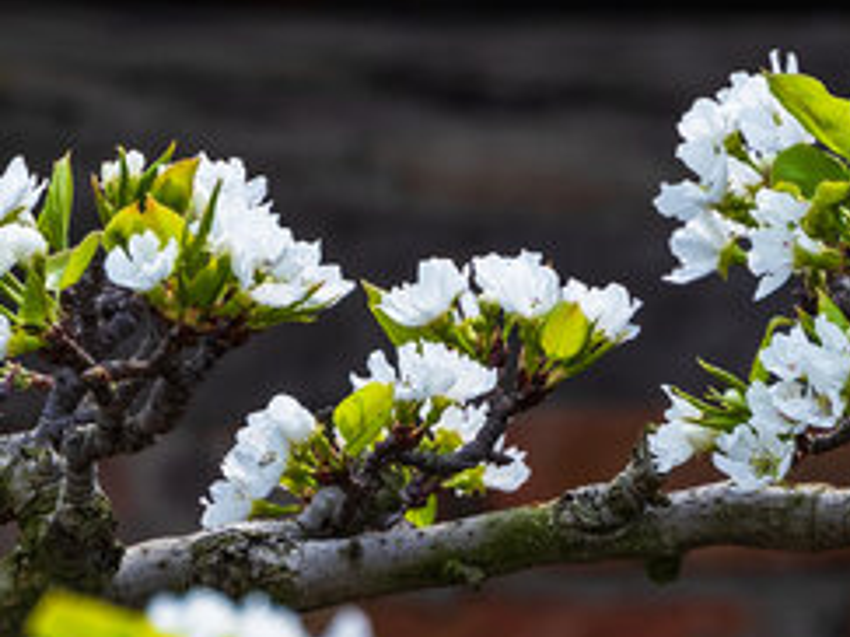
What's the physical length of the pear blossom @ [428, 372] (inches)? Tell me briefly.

The estimate for the length of the pear blossom @ [428, 372] is 1.5 in.

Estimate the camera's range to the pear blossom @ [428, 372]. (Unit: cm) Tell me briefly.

The depth of the pear blossom @ [428, 372] is 97.4 cm.

